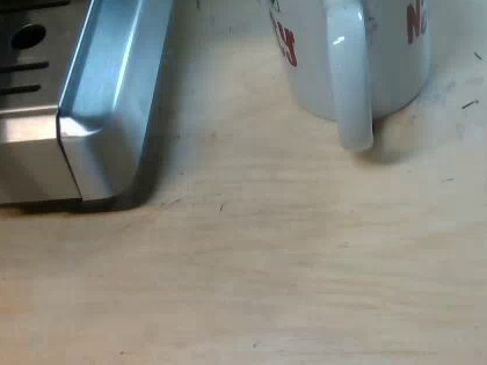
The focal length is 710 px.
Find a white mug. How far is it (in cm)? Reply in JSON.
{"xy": [343, 37], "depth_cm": 30.1}
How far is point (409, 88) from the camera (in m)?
0.37
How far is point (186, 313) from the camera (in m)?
0.33
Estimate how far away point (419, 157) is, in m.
0.36
